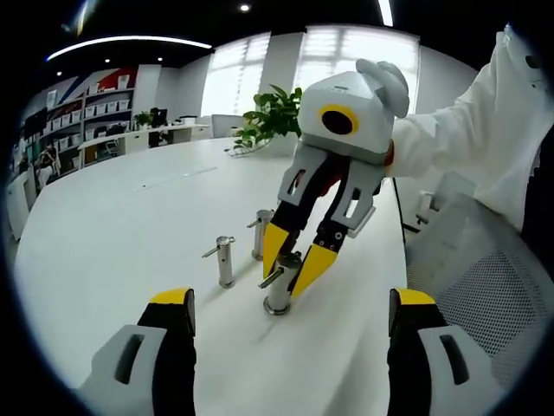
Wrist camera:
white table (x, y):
(131, 225)
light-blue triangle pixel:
Light-blue triangle not found.
